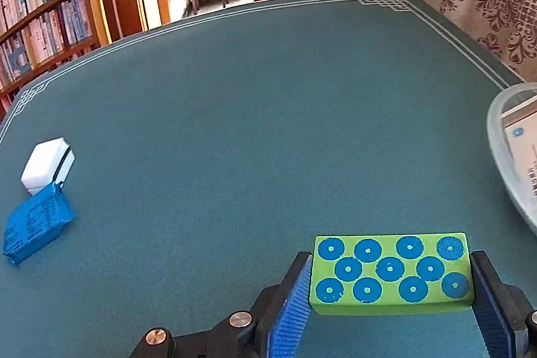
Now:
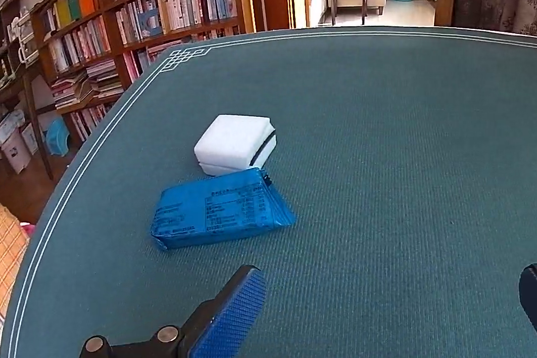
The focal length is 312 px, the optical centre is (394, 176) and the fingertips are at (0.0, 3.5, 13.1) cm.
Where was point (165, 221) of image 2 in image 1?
[8, 240]
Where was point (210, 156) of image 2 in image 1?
[29, 181]
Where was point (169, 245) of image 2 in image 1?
[16, 260]
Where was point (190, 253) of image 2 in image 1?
[28, 262]
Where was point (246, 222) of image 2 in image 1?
[46, 226]
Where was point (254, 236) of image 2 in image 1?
[58, 235]
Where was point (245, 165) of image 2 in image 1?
[49, 181]
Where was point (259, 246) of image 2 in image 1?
[63, 243]
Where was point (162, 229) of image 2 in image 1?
[8, 247]
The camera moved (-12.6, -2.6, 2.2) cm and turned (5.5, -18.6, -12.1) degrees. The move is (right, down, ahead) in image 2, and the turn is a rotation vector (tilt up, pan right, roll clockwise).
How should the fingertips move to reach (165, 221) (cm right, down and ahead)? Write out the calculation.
In image 1: (8, 240)
Lens distortion: too large to triangulate
Depth ≈ 15.9 cm
Right of the camera ≈ -14.7 cm
Down from the camera ≈ 2.9 cm
From the fingertips = (right, down, depth) − fingertips = (-14.7, 2.9, 15.9) − (0.0, 3.5, 13.1) = (-14.7, -0.6, 2.8) cm
Between the fingers? no
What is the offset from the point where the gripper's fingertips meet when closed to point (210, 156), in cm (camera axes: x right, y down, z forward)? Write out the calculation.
In image 1: (29, 181)
Lens distortion: too large to triangulate
Depth ≈ 19.6 cm
Right of the camera ≈ -13.2 cm
Down from the camera ≈ -1.4 cm
From the fingertips = (right, down, depth) − fingertips = (-13.2, -1.4, 19.6) − (0.0, 3.5, 13.1) = (-13.2, -4.9, 6.5) cm
Between the fingers? no
